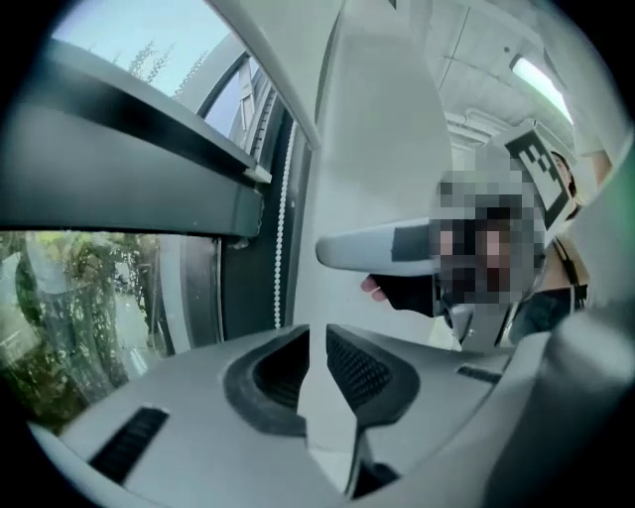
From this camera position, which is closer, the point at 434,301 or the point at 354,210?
the point at 434,301

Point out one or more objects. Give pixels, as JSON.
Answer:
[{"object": "bead chain", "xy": [280, 229]}]

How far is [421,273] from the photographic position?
7.2cm

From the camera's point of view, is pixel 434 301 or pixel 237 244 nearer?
pixel 434 301

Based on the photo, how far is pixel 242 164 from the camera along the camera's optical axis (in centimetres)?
13.8

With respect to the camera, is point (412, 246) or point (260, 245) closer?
point (412, 246)

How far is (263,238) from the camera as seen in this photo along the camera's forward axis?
21.0cm

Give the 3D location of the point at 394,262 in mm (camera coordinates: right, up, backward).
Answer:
(42, -5, -78)

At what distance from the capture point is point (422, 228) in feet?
0.225

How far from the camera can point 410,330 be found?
0.659 feet

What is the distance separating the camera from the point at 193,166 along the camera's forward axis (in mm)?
98

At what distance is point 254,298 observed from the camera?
222 mm

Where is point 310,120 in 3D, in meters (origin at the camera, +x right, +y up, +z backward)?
(-0.010, 0.153, -0.139)

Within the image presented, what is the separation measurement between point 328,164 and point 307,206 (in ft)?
0.256

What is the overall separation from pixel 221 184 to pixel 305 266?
161 mm

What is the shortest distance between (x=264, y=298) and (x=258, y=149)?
0.691 feet

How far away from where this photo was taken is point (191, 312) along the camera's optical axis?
22.9 cm

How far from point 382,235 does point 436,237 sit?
0.029 metres
